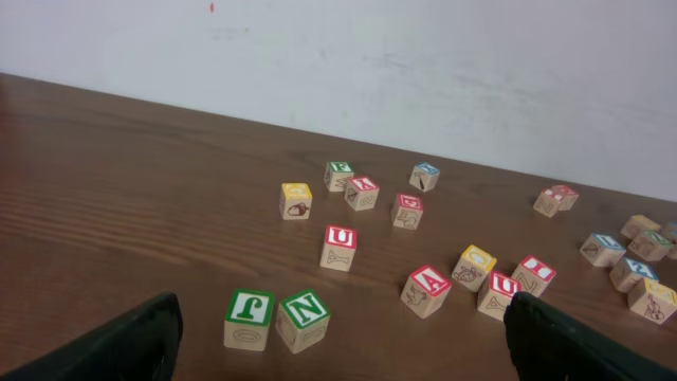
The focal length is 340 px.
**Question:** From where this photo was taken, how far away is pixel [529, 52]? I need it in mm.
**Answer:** 536 millimeters

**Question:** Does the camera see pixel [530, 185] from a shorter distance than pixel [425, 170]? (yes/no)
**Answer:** No

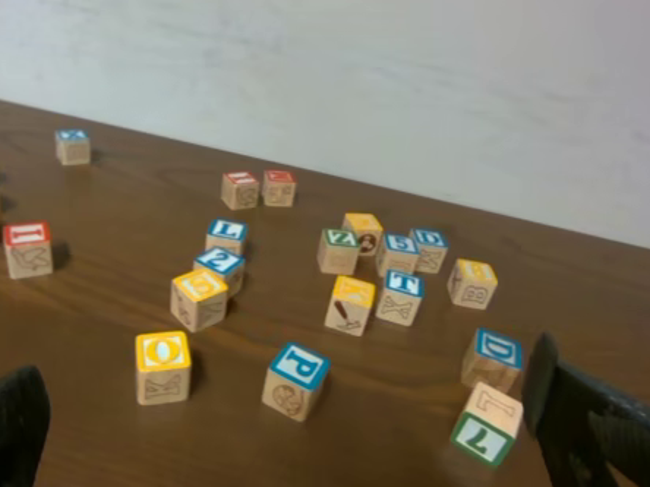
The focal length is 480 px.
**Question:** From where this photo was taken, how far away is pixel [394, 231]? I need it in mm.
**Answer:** 527 millimeters

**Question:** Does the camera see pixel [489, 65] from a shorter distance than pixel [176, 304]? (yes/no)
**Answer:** No

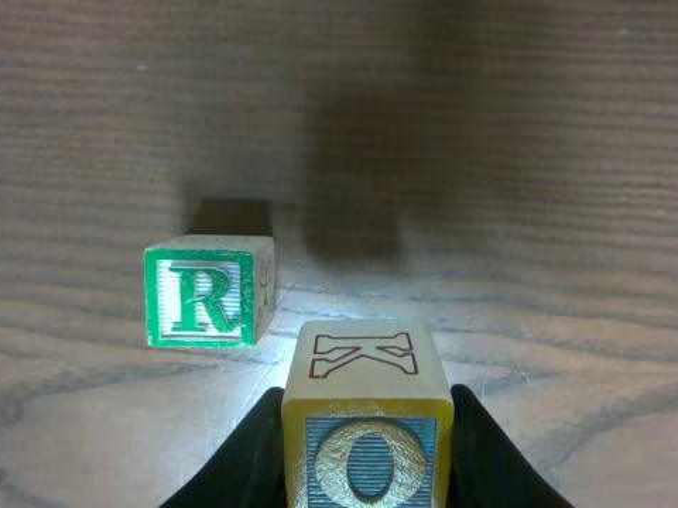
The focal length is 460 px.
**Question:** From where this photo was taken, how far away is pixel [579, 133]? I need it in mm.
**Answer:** 143 millimeters

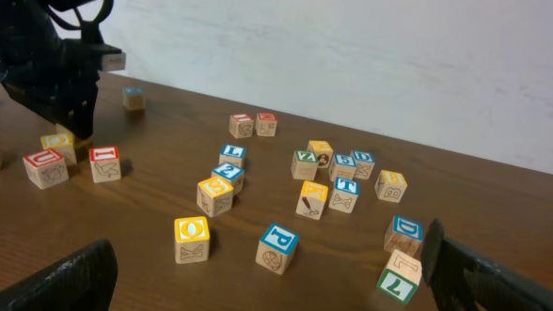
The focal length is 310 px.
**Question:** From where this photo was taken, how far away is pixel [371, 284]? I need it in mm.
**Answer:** 300 millimeters

